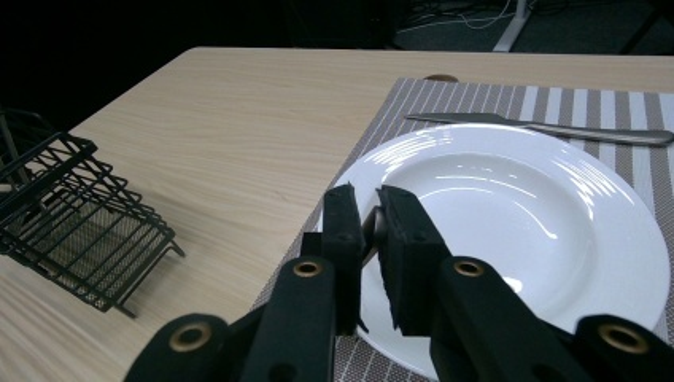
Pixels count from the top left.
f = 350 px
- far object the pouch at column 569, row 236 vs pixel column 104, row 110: Not found.
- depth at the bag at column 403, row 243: Not found.
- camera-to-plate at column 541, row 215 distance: 256 millimeters.
